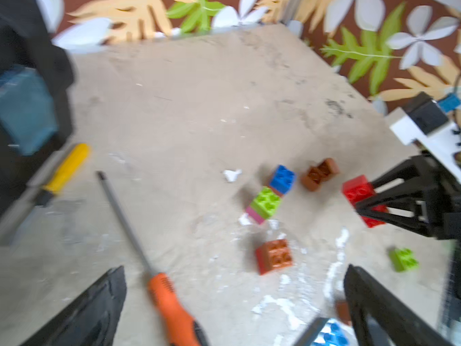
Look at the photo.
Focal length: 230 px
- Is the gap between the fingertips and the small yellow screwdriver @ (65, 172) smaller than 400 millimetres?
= Yes
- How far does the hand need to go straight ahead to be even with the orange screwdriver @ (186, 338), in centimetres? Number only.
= 6.0
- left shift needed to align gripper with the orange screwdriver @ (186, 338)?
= Yes
